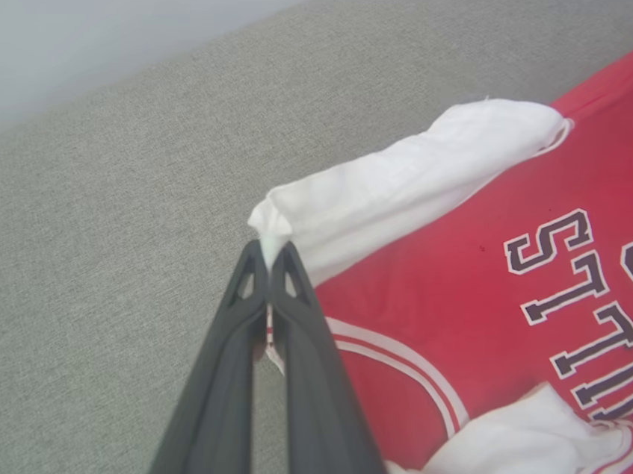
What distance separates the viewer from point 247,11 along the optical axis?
51.8 cm

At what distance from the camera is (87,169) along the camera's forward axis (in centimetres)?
27.7

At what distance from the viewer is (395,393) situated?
210 millimetres

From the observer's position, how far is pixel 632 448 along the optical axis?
0.198 meters

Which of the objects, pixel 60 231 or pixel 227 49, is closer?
pixel 60 231

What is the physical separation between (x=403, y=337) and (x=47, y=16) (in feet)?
1.691

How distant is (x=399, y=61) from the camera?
12.75 inches

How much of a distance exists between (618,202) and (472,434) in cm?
19.4

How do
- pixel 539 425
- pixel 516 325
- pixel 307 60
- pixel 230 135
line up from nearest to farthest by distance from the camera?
pixel 539 425, pixel 516 325, pixel 230 135, pixel 307 60

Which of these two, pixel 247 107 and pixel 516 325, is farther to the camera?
pixel 247 107

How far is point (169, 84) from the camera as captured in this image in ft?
1.064

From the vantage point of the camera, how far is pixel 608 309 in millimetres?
239

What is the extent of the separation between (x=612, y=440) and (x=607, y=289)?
0.297 ft

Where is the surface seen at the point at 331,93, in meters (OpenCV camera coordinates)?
(0.012, -0.122, 0.307)

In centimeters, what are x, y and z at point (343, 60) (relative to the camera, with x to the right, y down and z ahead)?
(2.4, -16.0, 32.7)

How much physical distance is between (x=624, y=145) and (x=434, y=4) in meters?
0.217

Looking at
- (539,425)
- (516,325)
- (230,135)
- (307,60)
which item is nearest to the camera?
(539,425)

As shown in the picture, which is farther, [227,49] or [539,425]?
[227,49]

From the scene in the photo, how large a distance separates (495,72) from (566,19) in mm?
116

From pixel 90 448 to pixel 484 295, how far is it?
0.248 metres

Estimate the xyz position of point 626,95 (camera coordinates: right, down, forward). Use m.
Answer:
(0.247, -0.113, 0.298)

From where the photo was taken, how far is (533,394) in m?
0.203

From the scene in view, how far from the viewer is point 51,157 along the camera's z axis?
0.286m
